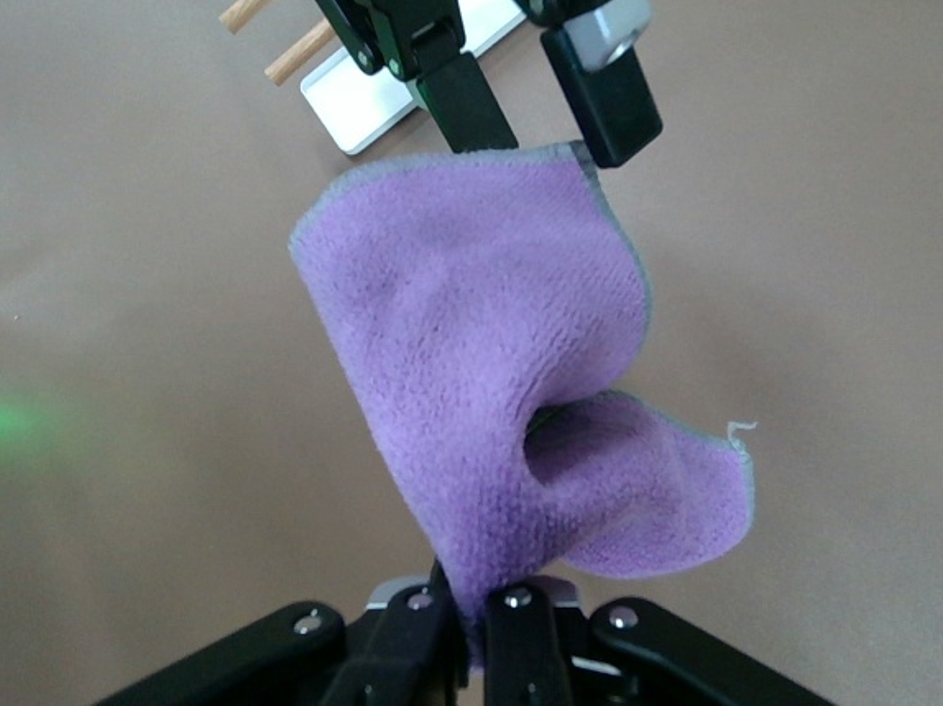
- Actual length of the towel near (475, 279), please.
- Estimated 11.9 cm.
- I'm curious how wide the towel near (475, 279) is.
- About 7.7 cm.
